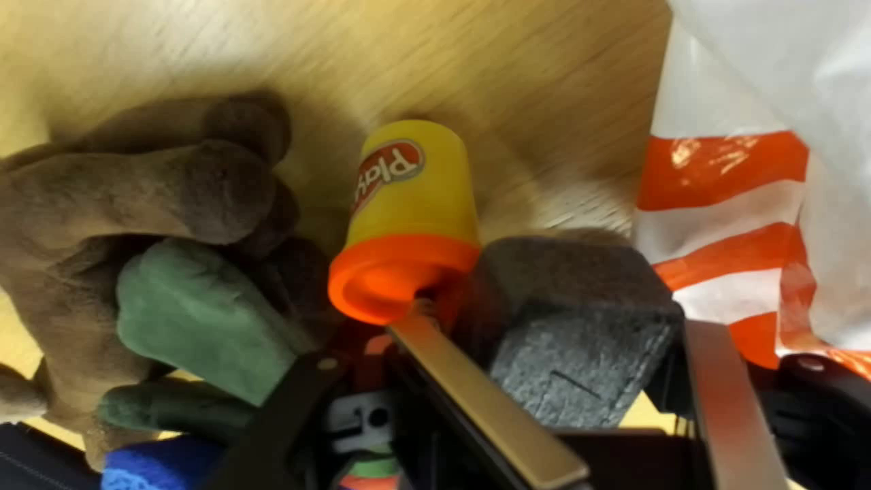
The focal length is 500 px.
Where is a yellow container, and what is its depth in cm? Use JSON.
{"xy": [412, 247], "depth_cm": 13.9}
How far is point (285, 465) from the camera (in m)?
0.080
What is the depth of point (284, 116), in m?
0.183
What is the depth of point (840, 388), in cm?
10.8
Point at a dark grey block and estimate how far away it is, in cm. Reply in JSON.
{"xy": [569, 324], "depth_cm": 11.1}
